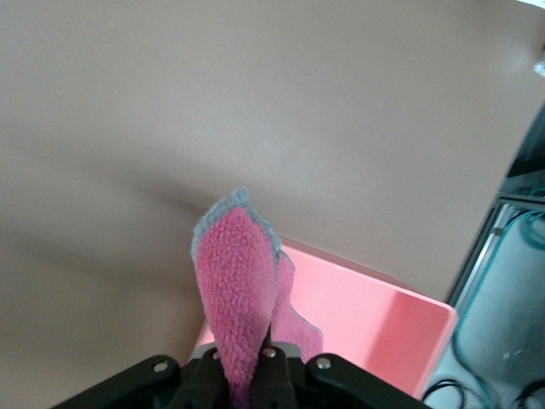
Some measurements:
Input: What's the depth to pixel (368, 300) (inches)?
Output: I'd estimate 17.2 inches.
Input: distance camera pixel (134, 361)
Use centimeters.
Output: Depth: 41.1 centimeters.
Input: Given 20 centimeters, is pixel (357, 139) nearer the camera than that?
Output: No.
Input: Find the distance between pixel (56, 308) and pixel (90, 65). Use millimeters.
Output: 287 millimeters or so.
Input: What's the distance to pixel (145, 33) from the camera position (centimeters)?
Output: Maybe 36.5 centimeters.
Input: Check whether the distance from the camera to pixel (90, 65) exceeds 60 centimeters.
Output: No.
